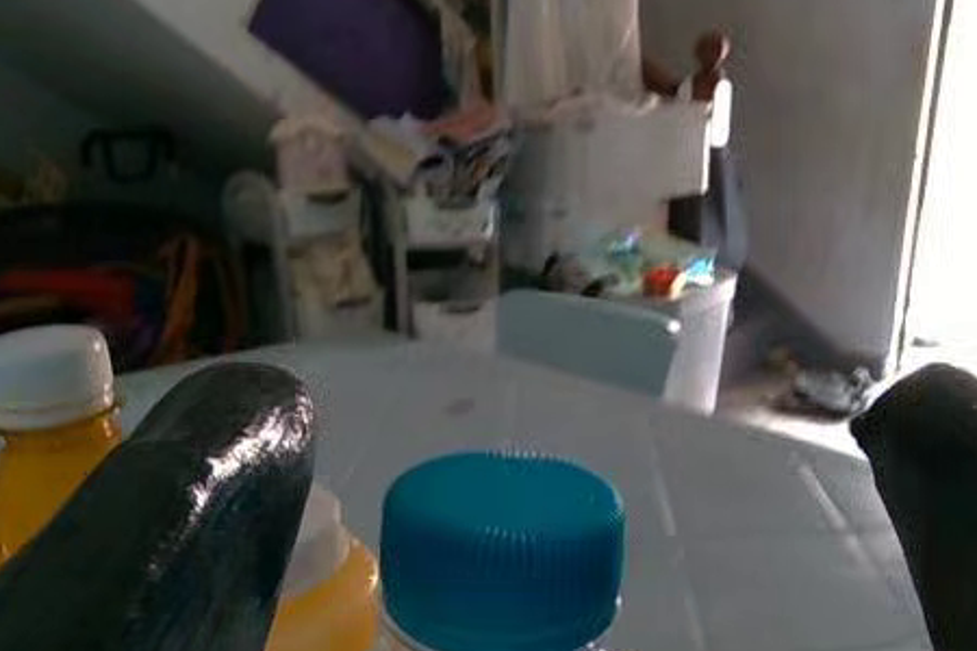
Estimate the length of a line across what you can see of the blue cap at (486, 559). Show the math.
Real size ≈ 3.0 cm
Edges: (381, 559), (624, 559)
Size in the image = 624 - 381 = 243 px
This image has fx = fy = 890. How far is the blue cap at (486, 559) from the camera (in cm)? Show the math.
Distance = focal length · real size / size in the image = 890 · 3.0 / 243 = 11.0 cm
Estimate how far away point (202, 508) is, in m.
0.071
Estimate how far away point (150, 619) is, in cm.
6.2
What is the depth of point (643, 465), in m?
0.619
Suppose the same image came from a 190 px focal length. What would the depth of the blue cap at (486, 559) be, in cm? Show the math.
Distance = focal length · real size / size in the image = 190 · 3.0 / 243 = 2.3 cm
